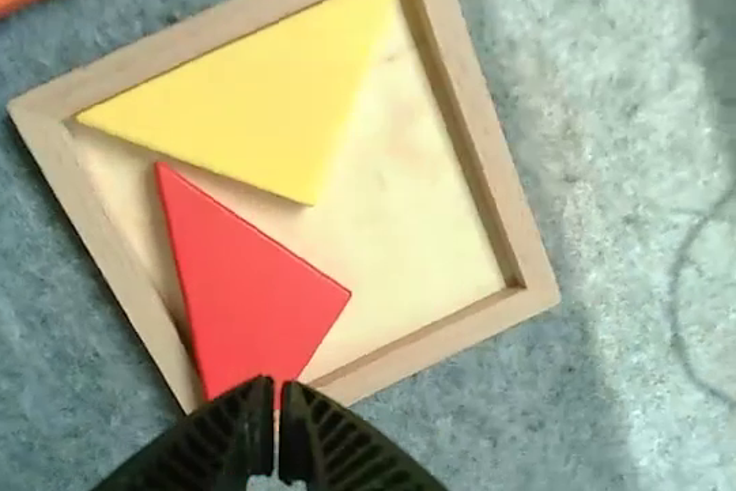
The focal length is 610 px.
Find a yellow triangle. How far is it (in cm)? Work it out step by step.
Position in the image: (261, 104)
Opposite edges: (237, 39), (311, 204)
Span in the image = sqrt((311 - 237)^2 + (204 - 39)^2) = 181 px
Physical span ≈ 4.8 cm
Depth = focal length * physical span / span in the image = 610 * 4.8 / 181 = 16.2 cm
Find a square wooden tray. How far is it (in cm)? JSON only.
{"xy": [491, 157], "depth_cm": 18.0}
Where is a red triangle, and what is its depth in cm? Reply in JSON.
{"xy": [242, 294], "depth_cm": 17.8}
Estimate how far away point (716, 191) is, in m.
0.204
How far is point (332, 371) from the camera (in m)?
0.195
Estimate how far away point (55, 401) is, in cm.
18.7
